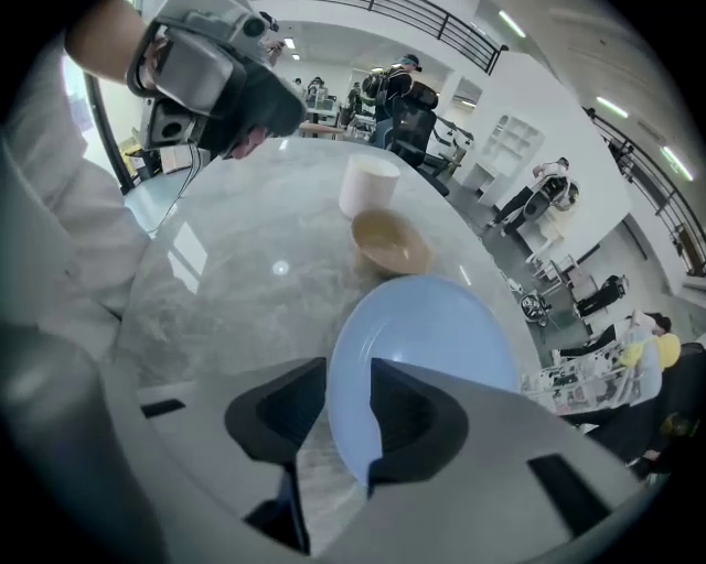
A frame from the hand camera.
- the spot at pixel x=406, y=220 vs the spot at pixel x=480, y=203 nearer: spot at pixel x=406, y=220
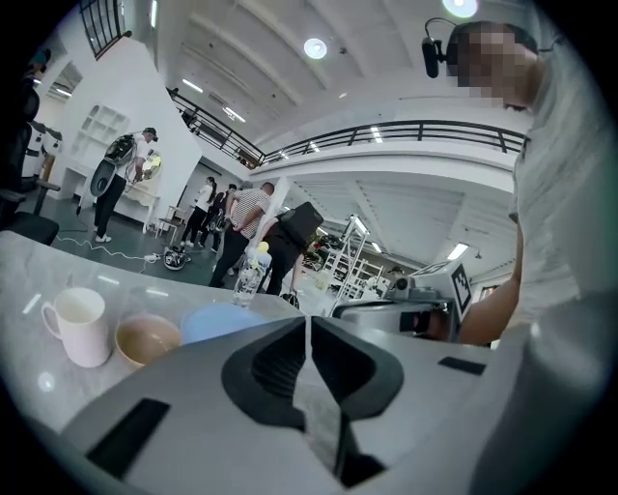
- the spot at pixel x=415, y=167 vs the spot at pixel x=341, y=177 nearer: spot at pixel x=415, y=167
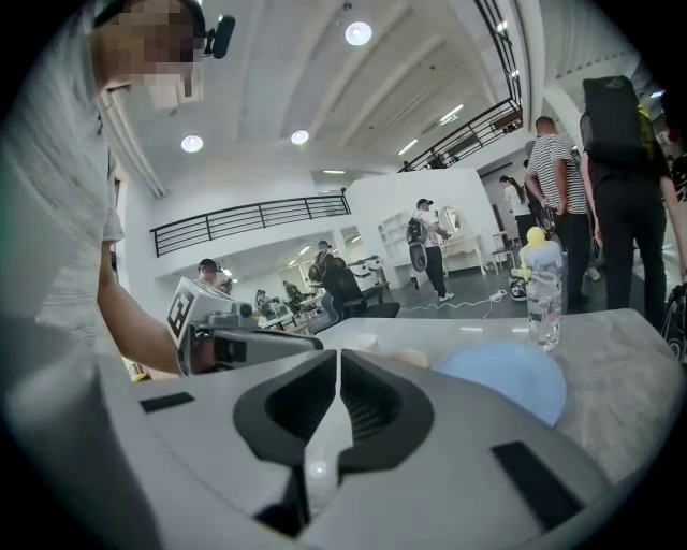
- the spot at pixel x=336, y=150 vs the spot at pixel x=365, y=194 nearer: spot at pixel x=365, y=194
